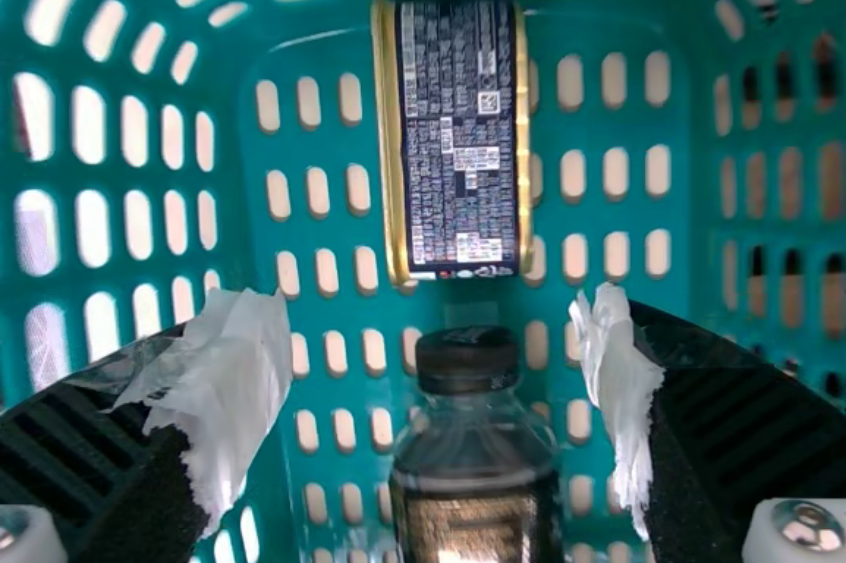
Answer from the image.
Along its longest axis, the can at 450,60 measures 9 cm.
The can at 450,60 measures 5 cm across.
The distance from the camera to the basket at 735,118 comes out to 21 cm.
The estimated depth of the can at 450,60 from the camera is 19 cm.
